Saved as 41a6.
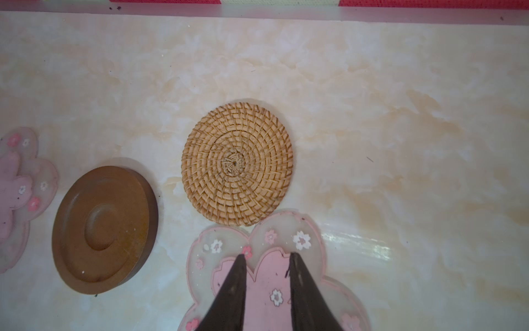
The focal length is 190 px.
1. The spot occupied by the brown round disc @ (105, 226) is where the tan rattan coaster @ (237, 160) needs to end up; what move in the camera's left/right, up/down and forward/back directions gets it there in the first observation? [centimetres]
Left 13.1 centimeters, down 6.1 centimeters, forward 0.8 centimeters
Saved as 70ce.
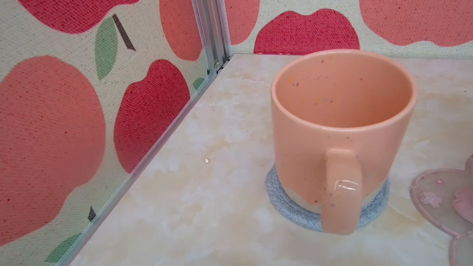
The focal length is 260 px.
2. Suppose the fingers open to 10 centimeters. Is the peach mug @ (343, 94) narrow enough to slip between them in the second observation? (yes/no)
Yes
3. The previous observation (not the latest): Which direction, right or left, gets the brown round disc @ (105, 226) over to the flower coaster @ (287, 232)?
Right
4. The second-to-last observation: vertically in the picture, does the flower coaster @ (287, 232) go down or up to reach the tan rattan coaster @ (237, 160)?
Up
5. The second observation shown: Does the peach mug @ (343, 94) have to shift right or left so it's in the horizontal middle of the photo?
Left
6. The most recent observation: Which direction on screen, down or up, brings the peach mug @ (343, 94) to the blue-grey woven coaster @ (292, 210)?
Down
